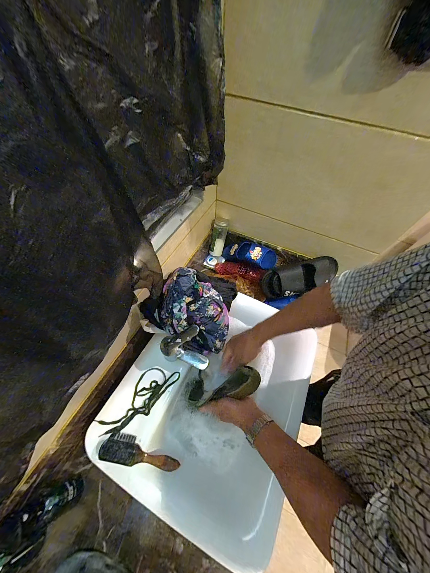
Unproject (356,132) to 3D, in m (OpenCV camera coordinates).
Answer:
(0.339, -0.368, 0.468)

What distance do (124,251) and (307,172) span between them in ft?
1.829

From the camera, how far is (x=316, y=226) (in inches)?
26.64

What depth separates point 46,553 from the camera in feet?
1.475

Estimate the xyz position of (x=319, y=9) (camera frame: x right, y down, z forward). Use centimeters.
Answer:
(17.6, -46.6, 32.9)

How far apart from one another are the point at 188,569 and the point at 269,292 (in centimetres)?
71.2

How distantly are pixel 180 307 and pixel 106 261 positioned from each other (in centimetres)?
18.7

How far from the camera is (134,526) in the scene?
472 mm

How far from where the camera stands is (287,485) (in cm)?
34.3

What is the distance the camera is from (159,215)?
424mm

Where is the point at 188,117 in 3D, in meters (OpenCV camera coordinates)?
(-0.048, -0.311, 0.359)

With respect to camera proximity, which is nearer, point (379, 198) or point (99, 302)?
point (99, 302)

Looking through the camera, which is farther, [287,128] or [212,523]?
[287,128]

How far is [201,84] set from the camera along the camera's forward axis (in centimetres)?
32.7

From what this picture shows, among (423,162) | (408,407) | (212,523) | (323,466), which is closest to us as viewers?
(408,407)

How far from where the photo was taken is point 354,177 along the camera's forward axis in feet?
1.764

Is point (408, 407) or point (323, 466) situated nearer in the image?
point (408, 407)

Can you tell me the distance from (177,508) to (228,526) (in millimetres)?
109

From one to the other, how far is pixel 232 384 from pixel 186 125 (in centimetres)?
55.8

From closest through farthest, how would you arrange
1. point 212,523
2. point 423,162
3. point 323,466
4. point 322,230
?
1. point 323,466
2. point 212,523
3. point 423,162
4. point 322,230

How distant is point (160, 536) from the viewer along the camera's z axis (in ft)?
1.524

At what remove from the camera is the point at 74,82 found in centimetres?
21.5

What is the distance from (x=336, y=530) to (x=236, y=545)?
234 millimetres
